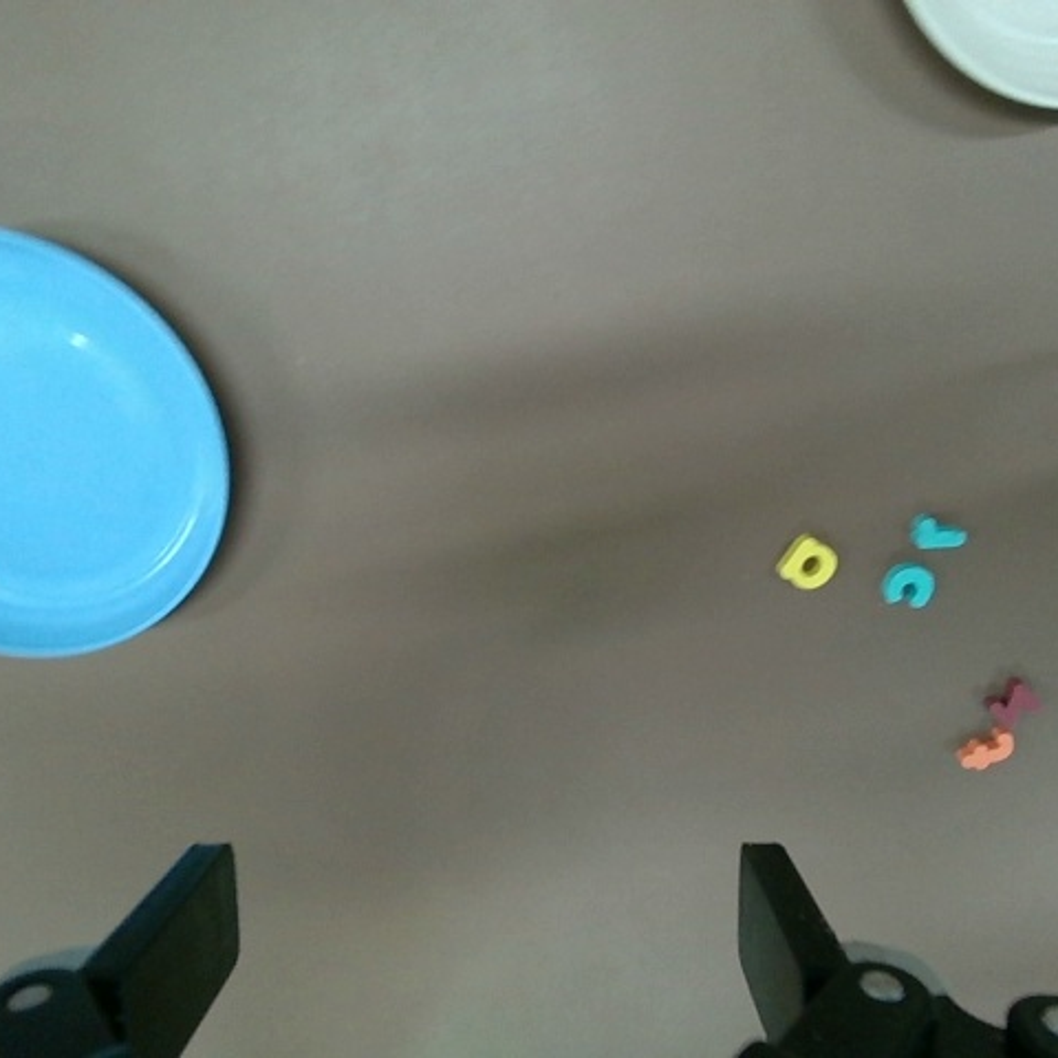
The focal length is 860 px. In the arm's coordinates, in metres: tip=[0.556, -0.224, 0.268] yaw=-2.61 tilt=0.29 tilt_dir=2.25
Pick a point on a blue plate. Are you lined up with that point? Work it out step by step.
Blue plate: at (31, 461)
Going straight down, the gripper lands at: (497, 462)
Error right in the picture: about -0.220 m
Error up in the picture: about 0.011 m
Picture right, in the arm's axes = (cos(yaw), sin(yaw)) = (cos(-2.61), sin(-2.61)) = (-0.862, -0.507)
Picture up, in the arm's axes = (-sin(yaw), cos(yaw)) = (0.507, -0.862)
Move = error right * picture right + error up * picture up = -0.220 * (-0.862, -0.507) + 0.011 * (0.507, -0.862) = (0.195, 0.102) m
Target = tip + move = (0.556, -0.224) + (0.195, 0.102) = (0.751, -0.122) m
Distance to move = sqrt(0.195^2 + 0.102^2) = 0.220 m
Lined up (within 0.02 m)? 0.220 >= 0.02, so no
